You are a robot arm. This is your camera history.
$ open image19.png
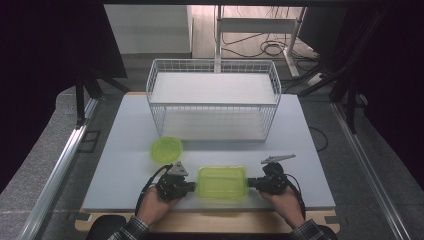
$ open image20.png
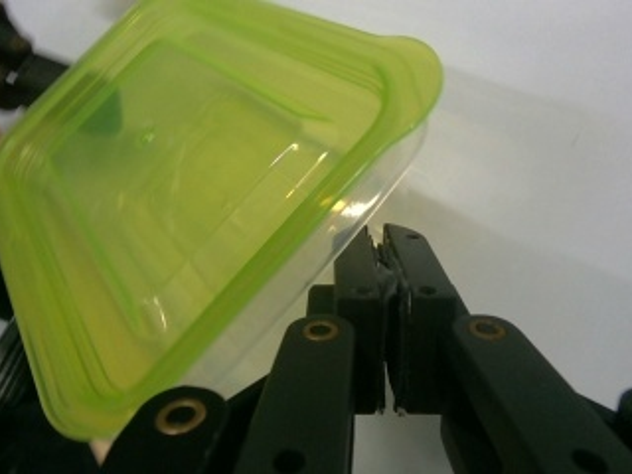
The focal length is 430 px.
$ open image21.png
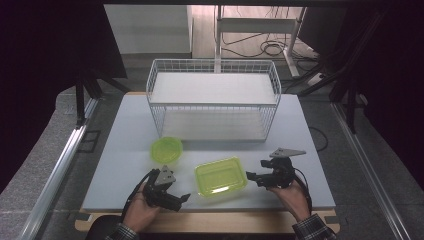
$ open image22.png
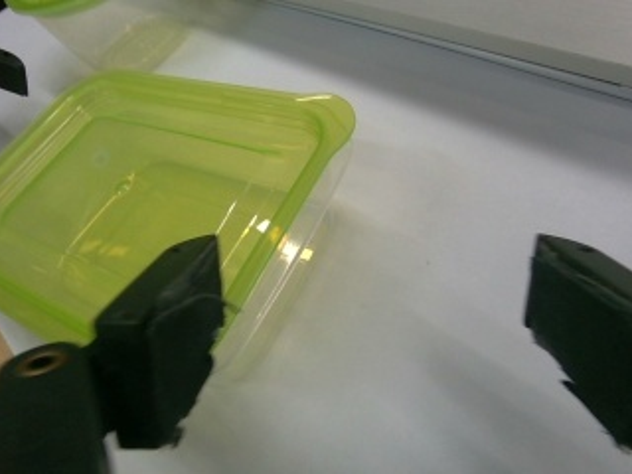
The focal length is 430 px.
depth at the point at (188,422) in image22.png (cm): 16
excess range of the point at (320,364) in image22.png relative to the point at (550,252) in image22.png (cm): 7
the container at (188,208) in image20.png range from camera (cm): 19
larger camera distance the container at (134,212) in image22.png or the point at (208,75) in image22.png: point at (208,75) in image22.png
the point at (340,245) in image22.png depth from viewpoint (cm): 18
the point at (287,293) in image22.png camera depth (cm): 17
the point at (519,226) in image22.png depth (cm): 16
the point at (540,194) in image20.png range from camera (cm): 12
